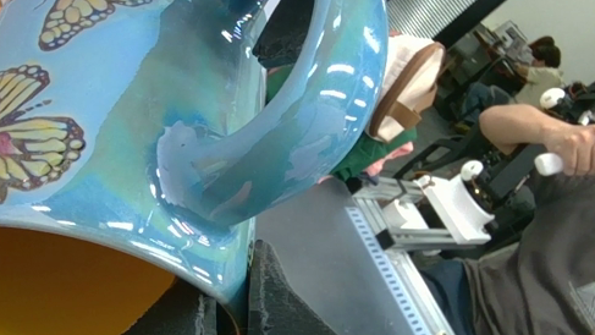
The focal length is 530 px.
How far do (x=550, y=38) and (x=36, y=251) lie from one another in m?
4.89

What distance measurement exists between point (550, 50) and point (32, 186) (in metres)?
4.95

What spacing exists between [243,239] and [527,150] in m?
1.11

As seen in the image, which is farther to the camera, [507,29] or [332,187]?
[507,29]

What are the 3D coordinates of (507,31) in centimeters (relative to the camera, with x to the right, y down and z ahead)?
(173.6, -113.4, 466.6)

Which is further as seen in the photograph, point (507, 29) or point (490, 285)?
point (507, 29)

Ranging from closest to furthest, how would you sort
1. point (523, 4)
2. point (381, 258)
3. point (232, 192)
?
point (232, 192), point (381, 258), point (523, 4)

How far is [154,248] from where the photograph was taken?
8.7 centimetres

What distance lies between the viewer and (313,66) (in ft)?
0.29

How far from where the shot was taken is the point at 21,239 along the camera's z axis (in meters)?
0.14

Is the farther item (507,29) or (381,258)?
(507,29)

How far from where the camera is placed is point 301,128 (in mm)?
87

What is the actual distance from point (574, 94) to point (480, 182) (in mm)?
302

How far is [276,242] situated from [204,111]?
1.861ft

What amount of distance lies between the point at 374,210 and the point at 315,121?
87.7 centimetres

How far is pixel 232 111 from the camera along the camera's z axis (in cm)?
11.9

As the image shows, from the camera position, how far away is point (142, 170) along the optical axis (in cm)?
9.3

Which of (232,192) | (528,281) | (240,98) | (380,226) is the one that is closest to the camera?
(232,192)

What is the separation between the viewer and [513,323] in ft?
3.70

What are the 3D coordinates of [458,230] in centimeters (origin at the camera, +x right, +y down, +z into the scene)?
(31.5, 12.5, 108.0)

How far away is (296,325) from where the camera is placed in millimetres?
85

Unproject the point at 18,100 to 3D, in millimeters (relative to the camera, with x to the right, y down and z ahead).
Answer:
(-54, -13, 97)

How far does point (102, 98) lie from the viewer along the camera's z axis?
0.10 meters
